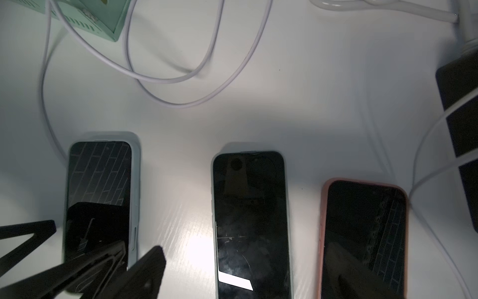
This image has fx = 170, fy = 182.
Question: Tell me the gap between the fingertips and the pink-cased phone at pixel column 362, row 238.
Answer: Approximately 135 mm.

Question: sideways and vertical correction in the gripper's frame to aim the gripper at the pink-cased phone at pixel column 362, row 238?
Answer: Right 116 mm; down 51 mm.

